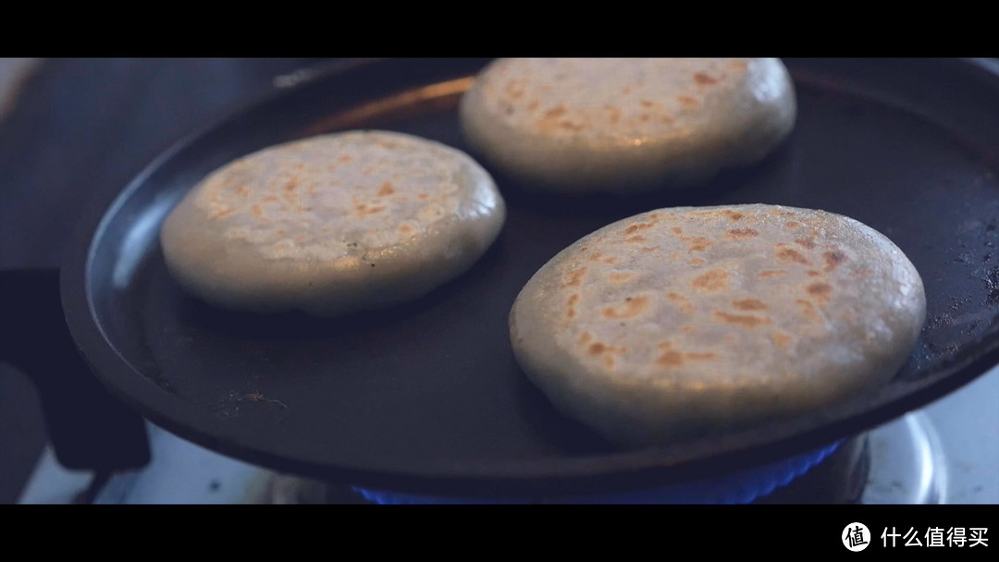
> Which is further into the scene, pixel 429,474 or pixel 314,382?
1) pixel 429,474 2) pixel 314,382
2) pixel 314,382
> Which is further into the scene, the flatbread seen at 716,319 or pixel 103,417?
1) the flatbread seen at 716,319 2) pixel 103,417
2) pixel 103,417
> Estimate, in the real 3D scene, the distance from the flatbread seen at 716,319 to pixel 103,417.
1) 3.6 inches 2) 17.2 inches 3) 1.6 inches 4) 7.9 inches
4) 7.9 inches
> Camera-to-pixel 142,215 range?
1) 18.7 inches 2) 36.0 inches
1) 18.7 inches
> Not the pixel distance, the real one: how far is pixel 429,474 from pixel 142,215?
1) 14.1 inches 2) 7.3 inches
2) 7.3 inches
